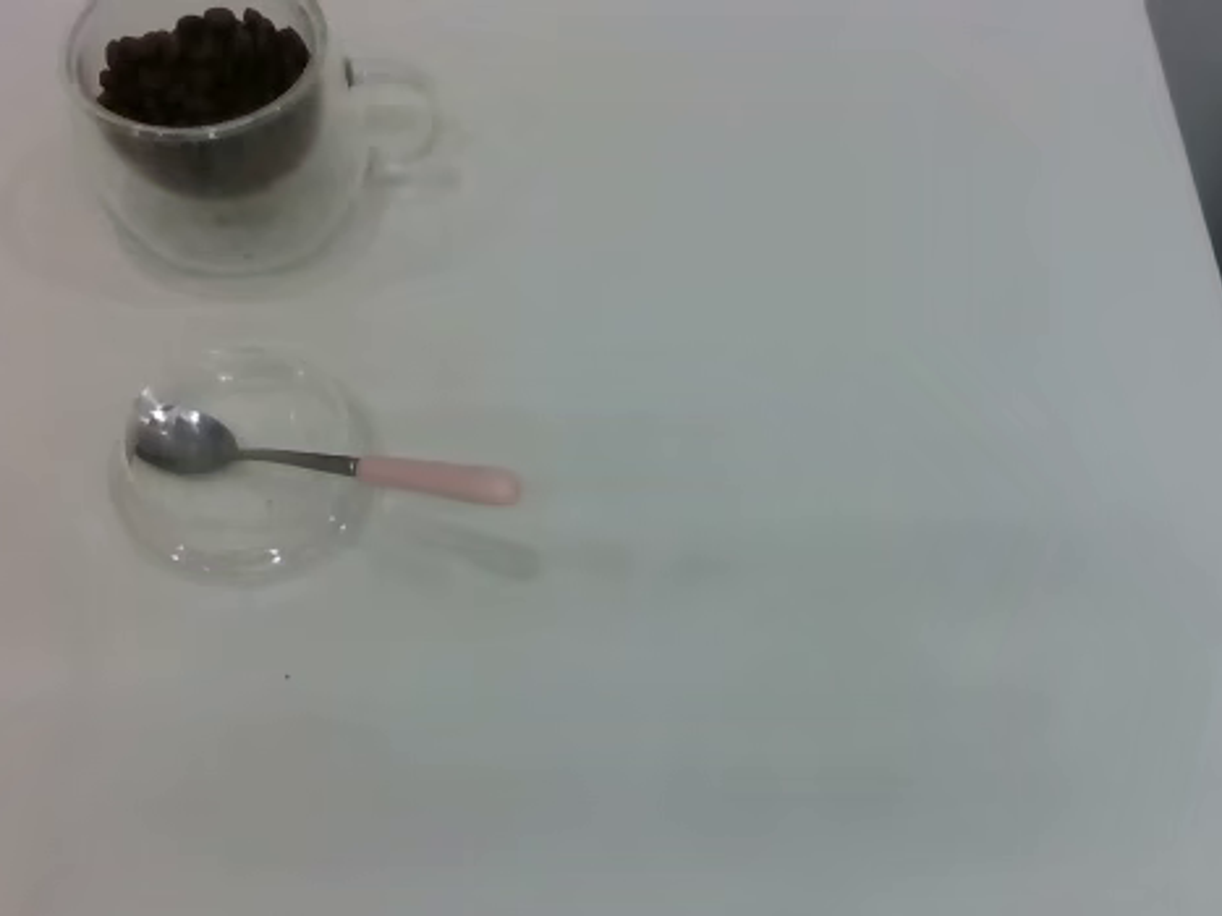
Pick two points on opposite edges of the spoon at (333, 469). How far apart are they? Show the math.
True span ≈ 12.5 cm
Endpoints: (132, 426), (490, 504)
Span in pixels = √((490 - 132)² + (504 - 426)²) = 366 px
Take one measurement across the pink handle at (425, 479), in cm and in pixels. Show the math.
True span ≈ 5.6 cm
Endpoints: (356, 472), (518, 489)
Span in pixels = √((518 - 356)² + (489 - 472)²) = 163 px
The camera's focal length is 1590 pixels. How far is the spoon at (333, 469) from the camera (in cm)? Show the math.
Depth = focal length × true span / span in pixels = 1590 × 12.5 / 366 = 54.3 cm
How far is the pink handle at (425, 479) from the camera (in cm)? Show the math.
Depth = focal length × true span / span in pixels = 1590 × 5.6 / 163 = 54.6 cm
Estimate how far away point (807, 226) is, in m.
0.596
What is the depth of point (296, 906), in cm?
46.5
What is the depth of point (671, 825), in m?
0.481
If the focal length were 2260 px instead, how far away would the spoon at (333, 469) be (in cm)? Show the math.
Depth = focal length × true span / span in pixels = 2260 × 12.5 / 366 = 77.2 cm
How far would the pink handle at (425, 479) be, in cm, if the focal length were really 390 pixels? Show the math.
Depth = focal length × true span / span in pixels = 390 × 5.6 / 163 = 13.4 cm
